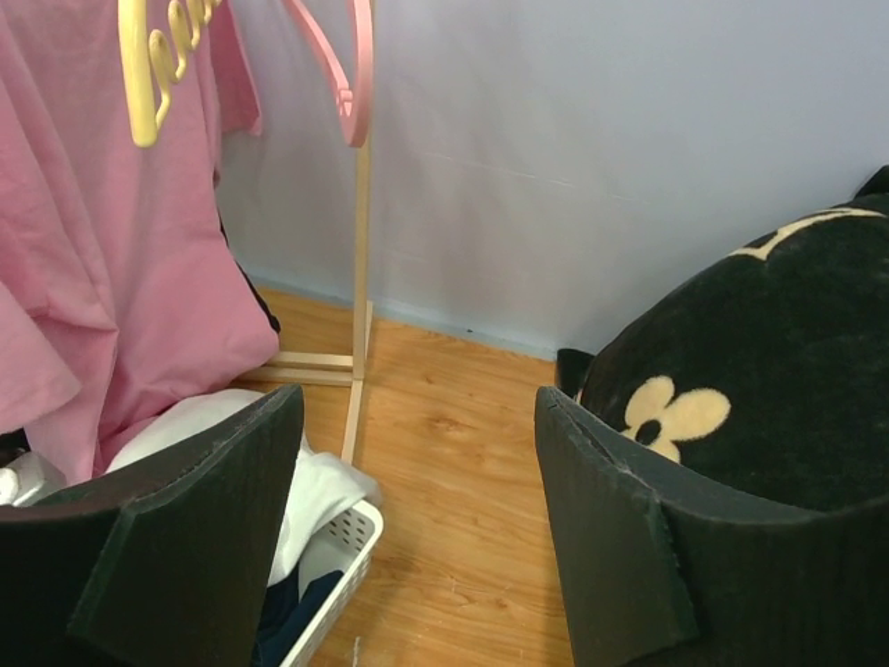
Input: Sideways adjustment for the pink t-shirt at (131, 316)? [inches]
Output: Left: 10.7 in
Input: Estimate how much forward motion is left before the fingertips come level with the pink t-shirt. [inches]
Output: 9.5 in
